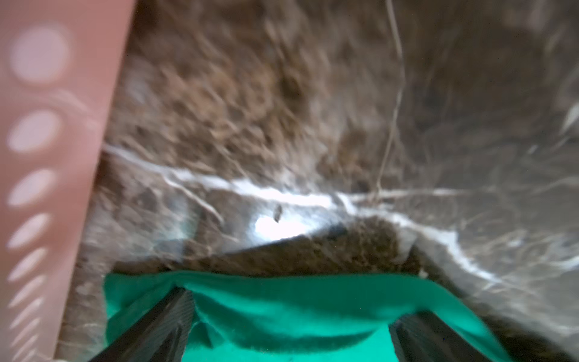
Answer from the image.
Question: Tell me the distance between the camera and the spot at 327,274. Report lengths in mm. Digits only.
Answer: 96

Question: The spot at 518,115 is how far from the camera (mm)? Digits only.
Answer: 61

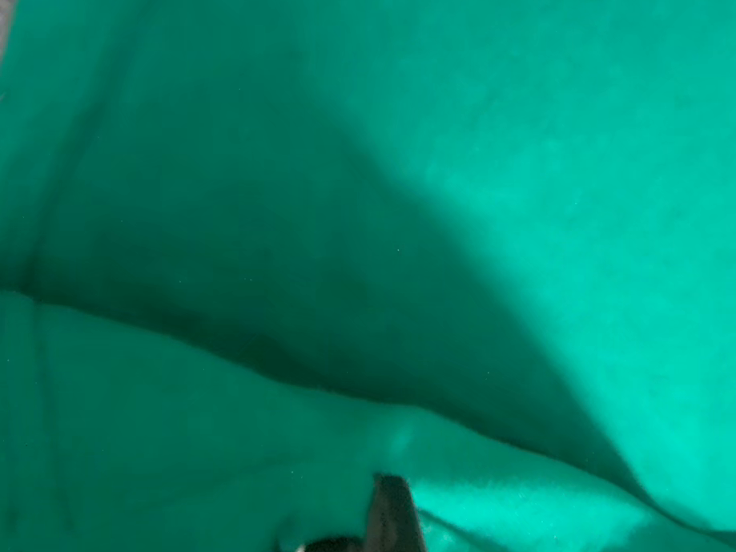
Question: Tell me the distance between the camera and the spot at 554,384. Report lengths in mm. Digits only.
Answer: 164

Question: The spot at 385,130 is how far from the camera (mm)? Digits only.
Answer: 114

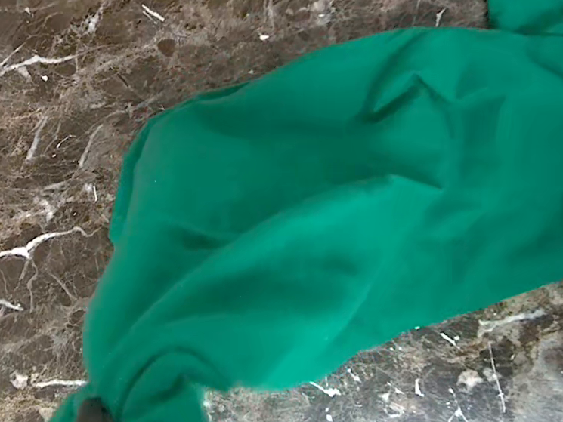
Question: Tell me the distance between the camera and the spot at 502,334. Report lengths in mm. Digits only.
Answer: 438

Question: The spot at 538,305 is how far from the camera (mm)? Digits only.
Answer: 440

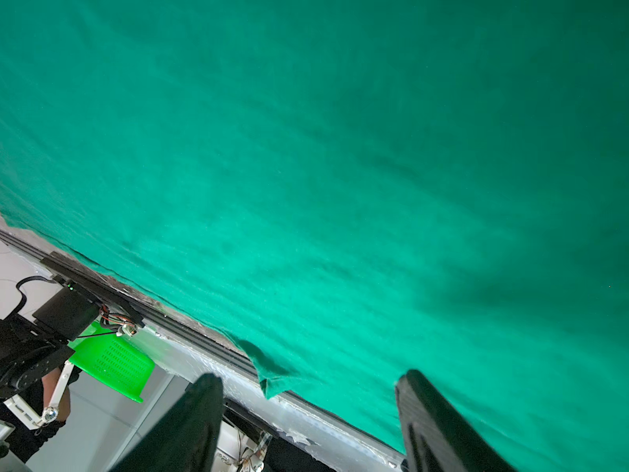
Question: Tell me the distance between the camera and the spot at 6,371. Report lengths in mm. Digits only.
Answer: 318

Question: The spot at 603,299 is how far from the camera (mm)? Digits only.
Answer: 70

